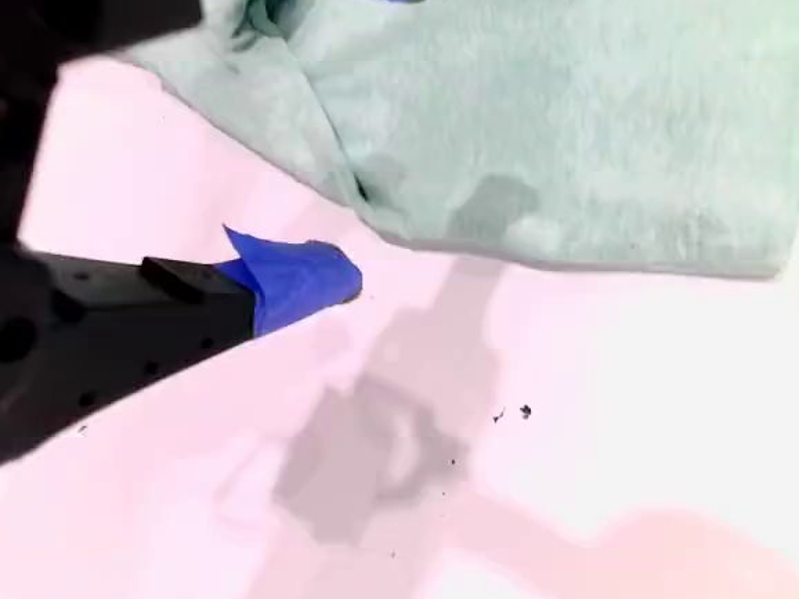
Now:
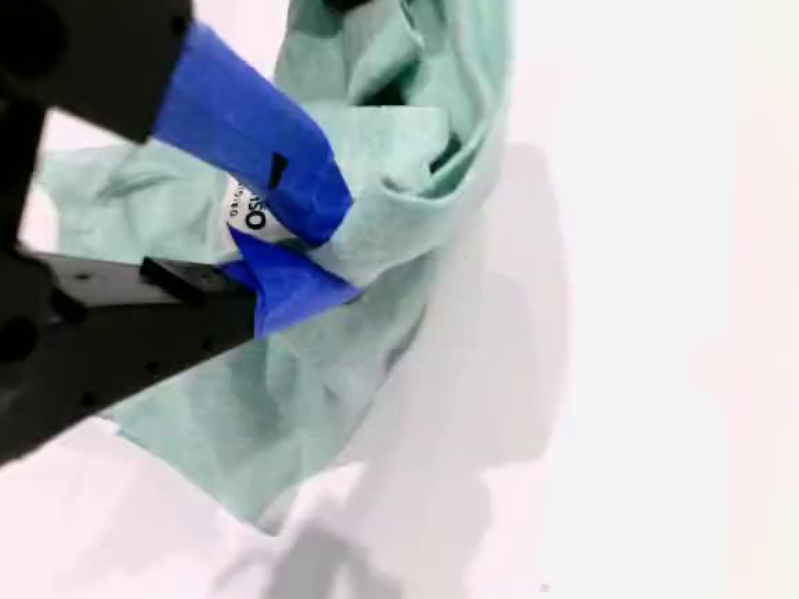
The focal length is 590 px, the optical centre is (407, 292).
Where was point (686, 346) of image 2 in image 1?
out of view
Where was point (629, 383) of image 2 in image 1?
out of view
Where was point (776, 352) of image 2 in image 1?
out of view
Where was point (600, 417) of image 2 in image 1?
out of view
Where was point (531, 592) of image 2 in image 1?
[789, 477]
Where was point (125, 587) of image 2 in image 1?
[218, 441]
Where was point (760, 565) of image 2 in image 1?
out of view
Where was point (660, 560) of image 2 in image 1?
out of view
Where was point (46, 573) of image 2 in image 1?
[123, 423]
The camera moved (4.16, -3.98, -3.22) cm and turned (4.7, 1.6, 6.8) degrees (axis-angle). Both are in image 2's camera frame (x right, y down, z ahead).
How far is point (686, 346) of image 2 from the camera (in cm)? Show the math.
Same point in image 1: out of view, so can't triangulate
Depth by eye ≈ 13.2 cm
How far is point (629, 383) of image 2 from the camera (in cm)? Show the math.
Same point in image 1: out of view, so can't triangulate
Depth by eye ≈ 13.7 cm
